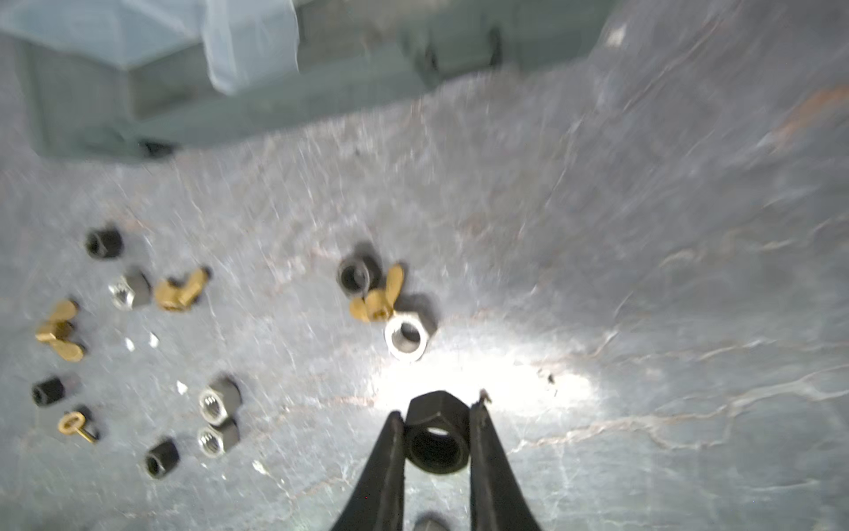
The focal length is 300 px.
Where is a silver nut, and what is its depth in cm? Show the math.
Pixel: (219, 401)
Edge pixels: (207, 387), (230, 416)
Apparent span = sqrt((230 - 207)^2 + (416 - 387)^2) = 37 px
Physical span: about 2.4 cm
Depth = focal length * physical span / apparent span = 300 * 2.4 / 37 = 19.5 cm
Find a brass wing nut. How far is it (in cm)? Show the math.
Pixel: (175, 297)
Edge pixels: (156, 301), (204, 285)
Apparent span = sqrt((204 - 156)^2 + (301 - 285)^2) = 51 px
Physical span: about 3.3 cm
Depth = focal length * physical span / apparent span = 300 * 3.3 / 51 = 19.4 cm
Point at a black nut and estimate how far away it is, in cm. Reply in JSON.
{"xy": [437, 413], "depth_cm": 8.8}
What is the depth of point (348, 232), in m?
0.17
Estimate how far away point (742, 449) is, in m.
0.13
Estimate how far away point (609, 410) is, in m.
0.14
